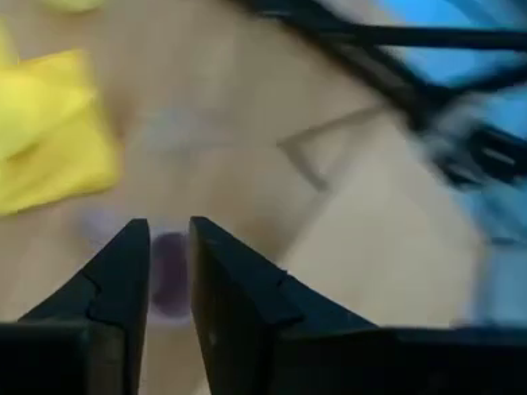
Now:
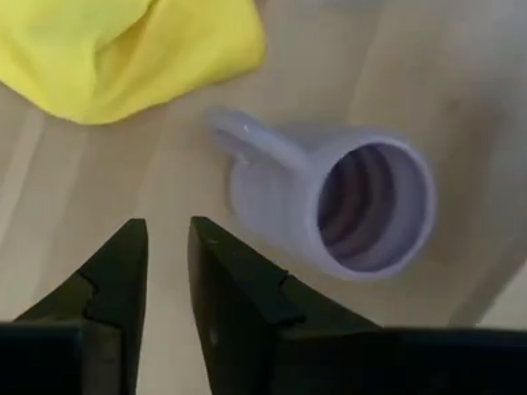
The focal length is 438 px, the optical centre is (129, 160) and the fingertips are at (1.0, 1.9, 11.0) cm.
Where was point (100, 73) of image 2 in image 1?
[0, 176]
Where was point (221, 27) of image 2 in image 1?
[88, 158]
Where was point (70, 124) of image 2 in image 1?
out of view
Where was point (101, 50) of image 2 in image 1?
[2, 162]
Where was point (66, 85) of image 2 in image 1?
out of view
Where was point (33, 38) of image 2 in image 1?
out of view
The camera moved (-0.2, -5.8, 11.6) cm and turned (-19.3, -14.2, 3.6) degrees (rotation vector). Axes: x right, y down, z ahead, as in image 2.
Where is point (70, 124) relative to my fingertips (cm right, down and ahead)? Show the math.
Same point in image 1: out of view, so can't triangulate
Depth by eye ≈ 30.7 cm
Right of the camera = (x - centre x) · depth / focal length = (70 - 129) · 30.7 / 438 = -4.1 cm
Down from the camera = (y - centre y) · depth / focal length = (124 - 160) · 30.7 / 438 = -2.5 cm
From the fingertips = (right, down, depth) - fingertips = (-4.1, -2.5, 30.7) - (1.0, 1.9, 11.0) = (-5.1, -4.4, 19.7) cm
Between the fingers? no
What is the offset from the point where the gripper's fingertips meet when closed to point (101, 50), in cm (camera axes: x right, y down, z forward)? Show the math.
Same point in image 1: (2, 162)
Lens distortion: small
With the camera's turn undone = (2, 162) rotated by (19.3, 14.2, -3.6) degrees = (107, 16)
Parallax in y = 16 - 50 = -34 px
Pixels from centre = 16 - 160 = -144 px
Depth = (focal length · move down - pixels from centre · move ahead) / parallax = (438 · (-5.8) - (-144) · 11.6) / (-34) = (-2540.4 - (-1670.4)) / (-34) = -870 / (-34) = 25.6 cm
Right of the camera = (x - centre x) · depth / focal length = (101 - 129) · 25.6 / 438 = -1.6 cm
Down from the camera = (y - centre y) · depth / focal length = (50 - 160) · 25.6 / 438 = -6.4 cm
From the fingertips = (right, down, depth) - fingertips = (-1.6, -6.4, 25.6) - (1.0, 1.9, 11.0) = (-2.6, -8.3, 14.6) cm
Between the fingers? no
